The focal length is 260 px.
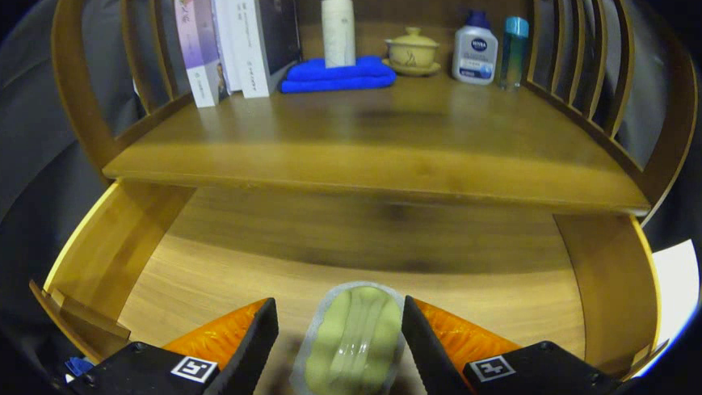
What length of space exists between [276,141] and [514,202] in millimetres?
174

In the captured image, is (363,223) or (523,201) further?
(363,223)

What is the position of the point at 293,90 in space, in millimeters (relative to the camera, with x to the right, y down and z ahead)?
(-66, -143, 279)

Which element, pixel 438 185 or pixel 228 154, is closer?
pixel 438 185

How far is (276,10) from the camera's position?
0.26 metres

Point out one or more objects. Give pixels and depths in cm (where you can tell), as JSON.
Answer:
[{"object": "small lidded cup", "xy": [412, 51], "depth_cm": 29.5}, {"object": "folded blue cloth", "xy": [339, 74], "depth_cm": 27.5}, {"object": "teal bottle", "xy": [514, 51], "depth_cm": 26.1}, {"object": "wooden drawer", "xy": [89, 262]}, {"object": "white pump bottle", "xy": [337, 18], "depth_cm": 26.5}, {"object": "clear plastic packet", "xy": [350, 346]}]

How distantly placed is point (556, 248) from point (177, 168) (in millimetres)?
397

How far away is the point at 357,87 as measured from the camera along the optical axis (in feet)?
0.92

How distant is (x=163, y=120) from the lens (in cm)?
26.4

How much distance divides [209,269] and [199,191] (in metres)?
0.15

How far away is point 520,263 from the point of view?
0.23m

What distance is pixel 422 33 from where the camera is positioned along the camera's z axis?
34.0 centimetres

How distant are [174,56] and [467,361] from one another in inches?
17.35

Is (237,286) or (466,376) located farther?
(237,286)

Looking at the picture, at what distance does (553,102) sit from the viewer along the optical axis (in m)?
0.27

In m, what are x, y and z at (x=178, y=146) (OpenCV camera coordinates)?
(-0.161, -0.055, 0.206)

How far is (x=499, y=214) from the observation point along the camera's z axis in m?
0.29

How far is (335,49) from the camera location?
295mm
